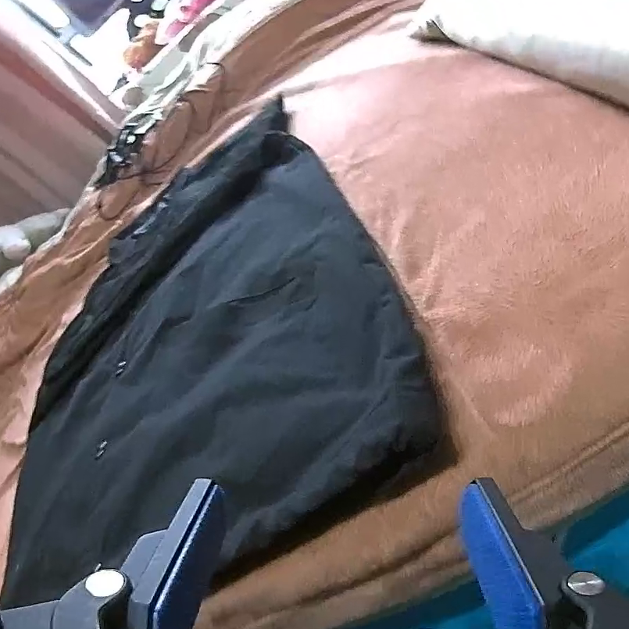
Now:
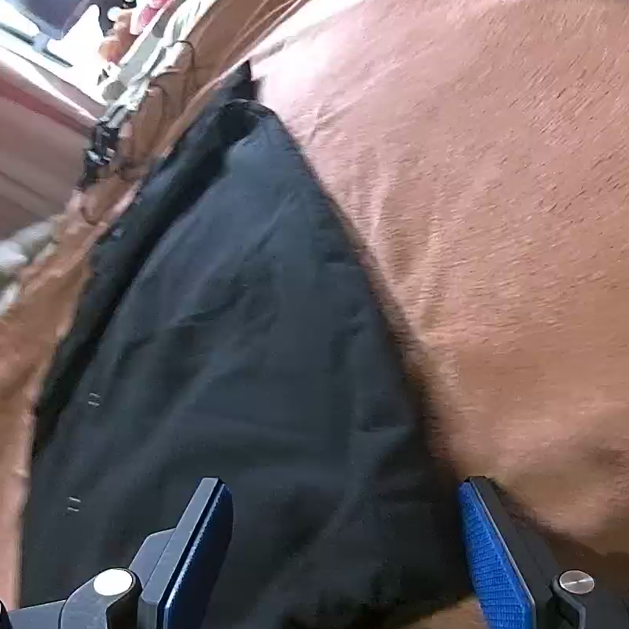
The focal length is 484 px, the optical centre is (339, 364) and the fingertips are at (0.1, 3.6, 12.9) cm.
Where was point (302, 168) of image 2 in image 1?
[338, 197]
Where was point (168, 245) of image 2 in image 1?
[209, 243]
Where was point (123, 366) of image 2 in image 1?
[160, 335]
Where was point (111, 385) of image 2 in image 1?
[146, 349]
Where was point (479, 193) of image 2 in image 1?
[470, 230]
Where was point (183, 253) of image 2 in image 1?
[224, 250]
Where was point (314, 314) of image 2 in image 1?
[351, 297]
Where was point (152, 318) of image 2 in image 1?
[192, 299]
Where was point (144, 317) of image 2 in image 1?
[183, 298]
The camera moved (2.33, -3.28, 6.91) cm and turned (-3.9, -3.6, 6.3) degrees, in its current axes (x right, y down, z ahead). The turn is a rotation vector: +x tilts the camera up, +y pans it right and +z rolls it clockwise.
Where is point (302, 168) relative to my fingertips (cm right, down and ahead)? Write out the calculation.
In image 1: (338, 197)
Lens distortion: small
Corrected for the turn = (338, 197) rotated by (3.9, 3.6, -6.3) degrees = (348, 159)
Parallax in x = 348 - 302 = 46 px
Pixels from centre = 348 - 339 = 9 px
Depth = (focal length * move right - pixels from centre * move ahead) / parallax = (484 * 2.33 - 9 * 6.91) / 46 = (1127.72 - 62.19) / 46 = 1065.53 / 46 = 23.2 cm
Right of the camera: about -1.9 cm
Down from the camera: about -10.1 cm
Offset = (right, down, depth) - fingertips = (-1.9, -10.1, 23.2) - (0.1, 3.6, 12.9) = (-2.0, -13.7, 10.3) cm
If I closed now, would that point be between the fingertips? no
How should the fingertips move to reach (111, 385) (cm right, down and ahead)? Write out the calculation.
In image 1: (146, 349)
Lens distortion: too large to triangulate
Depth: about 30.5 cm
Right of the camera: about -15.6 cm
Down from the camera: about 1.4 cm
Offset = (right, down, depth) - fingertips = (-15.6, 1.4, 30.5) - (0.1, 3.6, 12.9) = (-15.7, -2.2, 17.6) cm
If I closed now, would that point be between the fingertips? no
